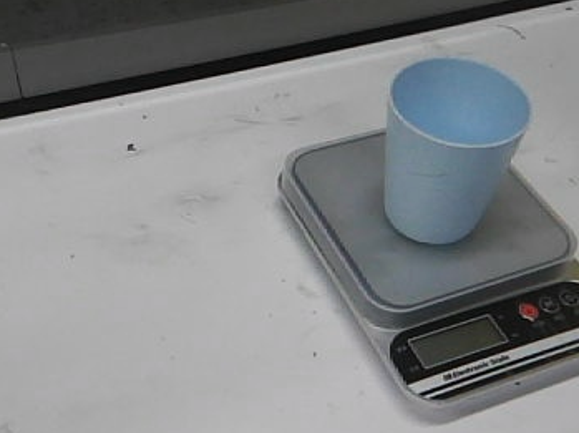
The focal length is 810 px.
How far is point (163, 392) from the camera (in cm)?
44.5
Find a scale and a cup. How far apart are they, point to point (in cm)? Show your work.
Scale: pixel (493, 316), depth ≈ 46.6 cm
Cup: pixel (457, 121), depth ≈ 46.3 cm
Gap across the image ≈ 11.2 cm
Depth gap = 46.6 - 46.3 = 0.3 cm
Total distance = √(gap across the image² + depth gap²) = √(11.2² + 0.3²) = 11.2 cm
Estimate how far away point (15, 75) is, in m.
0.569
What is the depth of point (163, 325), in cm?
47.5
